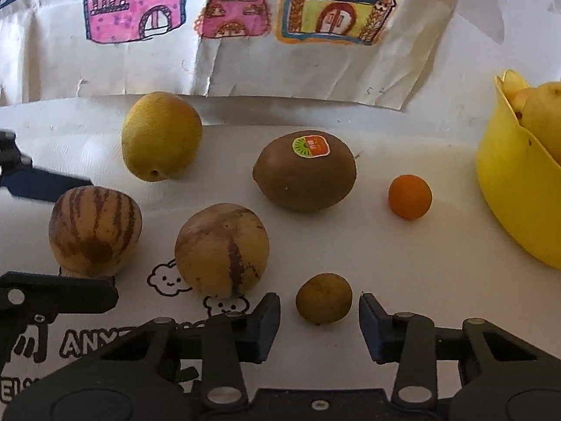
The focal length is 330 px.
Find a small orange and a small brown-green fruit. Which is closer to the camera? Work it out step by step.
Small orange: pixel (409, 196), depth ≈ 22.6 cm
Small brown-green fruit: pixel (324, 298), depth ≈ 15.8 cm
Comparison: 15.8 < 22.6
Answer: small brown-green fruit
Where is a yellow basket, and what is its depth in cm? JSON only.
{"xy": [539, 206], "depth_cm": 20.3}
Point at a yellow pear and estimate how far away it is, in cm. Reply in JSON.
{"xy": [162, 136], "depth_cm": 16.7}
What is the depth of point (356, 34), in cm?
20.9
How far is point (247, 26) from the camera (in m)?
0.182
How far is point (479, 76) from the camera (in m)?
0.274
